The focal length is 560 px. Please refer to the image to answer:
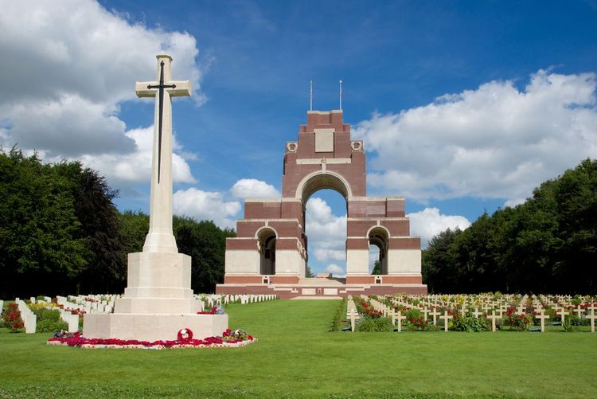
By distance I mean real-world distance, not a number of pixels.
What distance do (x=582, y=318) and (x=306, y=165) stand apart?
41.6 m

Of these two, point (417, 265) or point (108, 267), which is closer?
point (108, 267)

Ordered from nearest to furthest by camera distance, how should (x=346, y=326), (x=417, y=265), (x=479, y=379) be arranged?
(x=479, y=379)
(x=346, y=326)
(x=417, y=265)

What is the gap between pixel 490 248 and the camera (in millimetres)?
59156

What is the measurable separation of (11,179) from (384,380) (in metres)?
34.4

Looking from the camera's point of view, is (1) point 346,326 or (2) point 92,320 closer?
(2) point 92,320

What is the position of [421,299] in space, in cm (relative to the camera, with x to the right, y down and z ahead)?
(645, 526, 2928)

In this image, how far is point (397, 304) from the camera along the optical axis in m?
22.5

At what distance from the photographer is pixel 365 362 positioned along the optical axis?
9469mm

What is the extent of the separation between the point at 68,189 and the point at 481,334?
3280 cm

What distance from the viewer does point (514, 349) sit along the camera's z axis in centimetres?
1132

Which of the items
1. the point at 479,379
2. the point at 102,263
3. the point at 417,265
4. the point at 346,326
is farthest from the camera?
the point at 417,265

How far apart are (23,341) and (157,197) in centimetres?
465

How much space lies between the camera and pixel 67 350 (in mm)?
11211

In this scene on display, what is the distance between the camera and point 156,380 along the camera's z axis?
25.7ft

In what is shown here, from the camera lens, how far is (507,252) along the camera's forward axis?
4944 centimetres

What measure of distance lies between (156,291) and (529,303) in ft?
49.5

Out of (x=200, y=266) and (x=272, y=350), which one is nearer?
(x=272, y=350)

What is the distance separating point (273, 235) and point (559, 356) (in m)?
49.3

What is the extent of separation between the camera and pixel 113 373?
8422 mm

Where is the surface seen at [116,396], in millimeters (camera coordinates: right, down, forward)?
(-2206, 2385, 6773)

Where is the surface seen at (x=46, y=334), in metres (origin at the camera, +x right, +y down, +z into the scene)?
(-7.06, 3.77, 15.64)

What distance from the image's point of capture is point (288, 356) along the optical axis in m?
10.2
